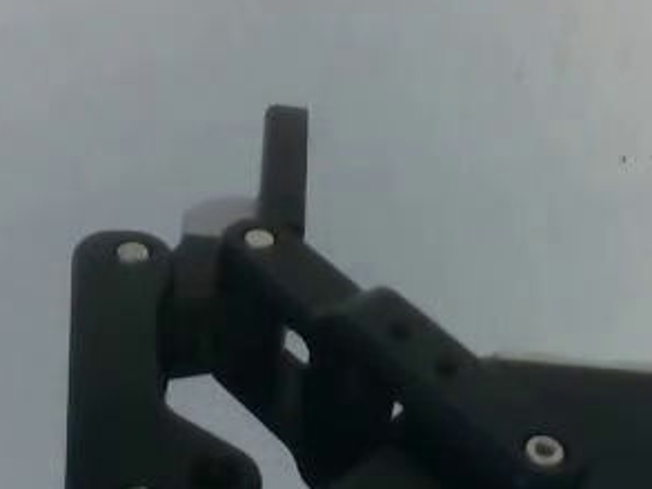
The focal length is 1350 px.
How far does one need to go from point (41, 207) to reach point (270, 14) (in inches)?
5.48

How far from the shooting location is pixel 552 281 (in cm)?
58.2

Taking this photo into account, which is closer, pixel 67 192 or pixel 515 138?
pixel 515 138

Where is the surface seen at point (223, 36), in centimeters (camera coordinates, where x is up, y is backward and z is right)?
(7.8, -52.1, -3.8)

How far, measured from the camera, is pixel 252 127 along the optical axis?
54.6cm

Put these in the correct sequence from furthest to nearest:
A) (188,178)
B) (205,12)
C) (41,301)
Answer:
1. (41,301)
2. (188,178)
3. (205,12)

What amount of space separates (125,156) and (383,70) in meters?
0.114

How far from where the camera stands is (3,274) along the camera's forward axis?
0.607 metres

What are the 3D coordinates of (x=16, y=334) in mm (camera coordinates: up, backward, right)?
(-42, -630, -143)

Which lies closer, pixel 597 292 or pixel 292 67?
pixel 292 67

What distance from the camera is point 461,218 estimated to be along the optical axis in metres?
0.565

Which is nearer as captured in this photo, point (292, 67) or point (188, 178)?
point (292, 67)

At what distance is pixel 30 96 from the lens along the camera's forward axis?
21.51 inches

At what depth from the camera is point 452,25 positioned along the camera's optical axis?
509mm

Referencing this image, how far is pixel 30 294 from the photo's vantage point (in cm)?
61.3

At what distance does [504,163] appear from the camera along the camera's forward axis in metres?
0.546

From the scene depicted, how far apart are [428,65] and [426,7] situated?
0.96 inches

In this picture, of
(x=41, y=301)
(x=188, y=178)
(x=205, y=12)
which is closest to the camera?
(x=205, y=12)

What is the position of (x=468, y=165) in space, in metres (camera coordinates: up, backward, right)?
(0.032, -0.548, 0.058)

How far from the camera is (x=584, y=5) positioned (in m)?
0.500

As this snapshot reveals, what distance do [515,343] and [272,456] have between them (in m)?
0.141

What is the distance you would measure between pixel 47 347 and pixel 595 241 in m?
0.257

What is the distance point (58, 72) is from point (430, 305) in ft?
0.609
